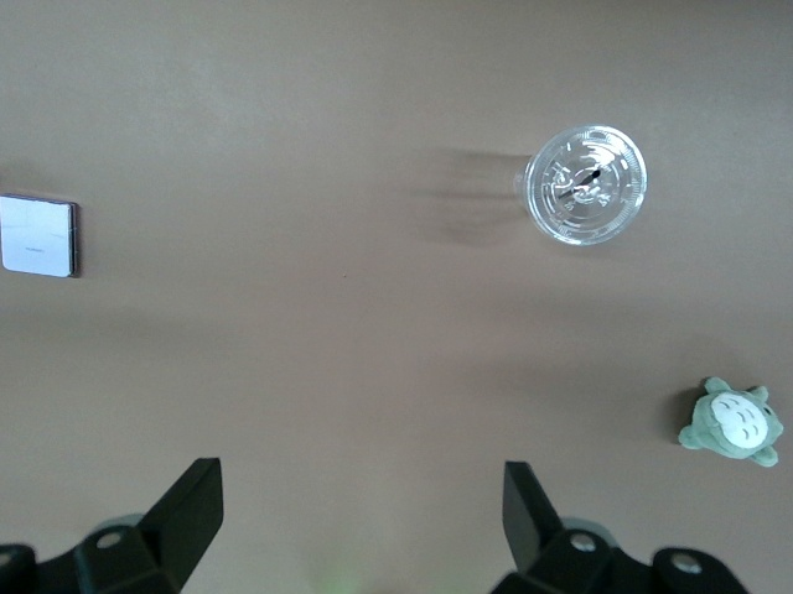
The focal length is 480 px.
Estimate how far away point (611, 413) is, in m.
0.60
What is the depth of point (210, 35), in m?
0.50
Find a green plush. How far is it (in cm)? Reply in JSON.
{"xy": [734, 423], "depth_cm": 53.2}
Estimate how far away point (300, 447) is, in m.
0.61
